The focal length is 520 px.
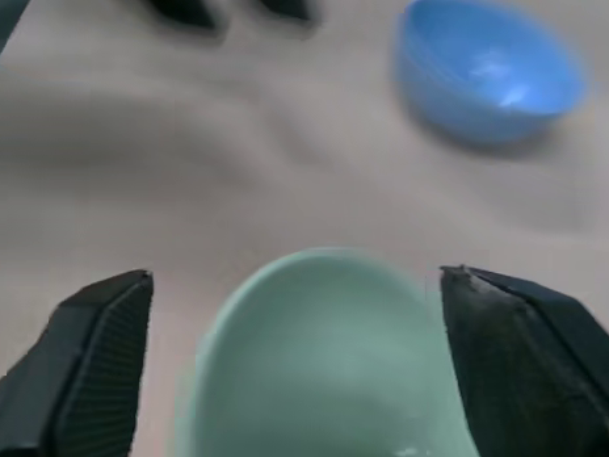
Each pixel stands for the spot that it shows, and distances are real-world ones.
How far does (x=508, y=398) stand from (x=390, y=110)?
332 millimetres

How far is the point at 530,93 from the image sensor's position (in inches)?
16.70

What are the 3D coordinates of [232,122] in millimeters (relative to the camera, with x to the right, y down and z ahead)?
(-46, -68, 331)

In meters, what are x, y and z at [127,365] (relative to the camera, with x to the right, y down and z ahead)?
(-0.028, 0.022, 0.079)

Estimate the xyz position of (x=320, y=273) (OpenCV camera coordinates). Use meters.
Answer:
(0.005, 0.014, 0.165)

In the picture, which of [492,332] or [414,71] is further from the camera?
[414,71]

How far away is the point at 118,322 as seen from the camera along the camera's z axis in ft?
0.247

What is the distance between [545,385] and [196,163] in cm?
25.9

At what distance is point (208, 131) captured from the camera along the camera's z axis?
1.051 ft

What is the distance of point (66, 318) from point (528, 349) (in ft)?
0.211

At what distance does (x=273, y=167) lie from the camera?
32.1cm

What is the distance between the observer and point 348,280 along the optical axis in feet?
0.566

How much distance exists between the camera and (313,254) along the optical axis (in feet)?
0.523

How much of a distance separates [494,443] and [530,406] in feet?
0.041

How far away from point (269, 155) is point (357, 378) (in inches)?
7.04

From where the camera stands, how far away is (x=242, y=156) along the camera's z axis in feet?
1.043

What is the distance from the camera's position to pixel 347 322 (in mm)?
178

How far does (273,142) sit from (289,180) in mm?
31

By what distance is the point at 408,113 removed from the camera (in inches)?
15.49

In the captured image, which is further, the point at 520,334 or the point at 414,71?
the point at 414,71
